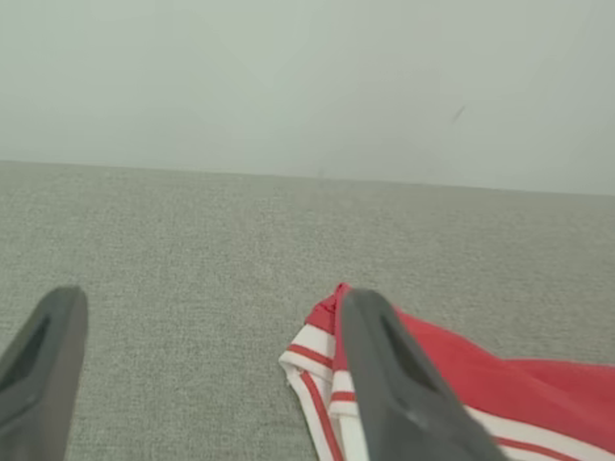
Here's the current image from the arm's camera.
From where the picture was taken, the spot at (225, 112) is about 603 mm away.
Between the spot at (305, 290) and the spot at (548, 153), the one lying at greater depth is the spot at (548, 153).
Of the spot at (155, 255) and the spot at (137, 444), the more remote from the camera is the spot at (155, 255).
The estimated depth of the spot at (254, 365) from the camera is 252 mm.
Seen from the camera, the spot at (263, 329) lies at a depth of 273 mm.
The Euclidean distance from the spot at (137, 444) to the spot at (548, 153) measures 569 mm.
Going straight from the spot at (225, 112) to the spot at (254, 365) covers 393 mm.
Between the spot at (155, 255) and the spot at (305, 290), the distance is 78 mm.
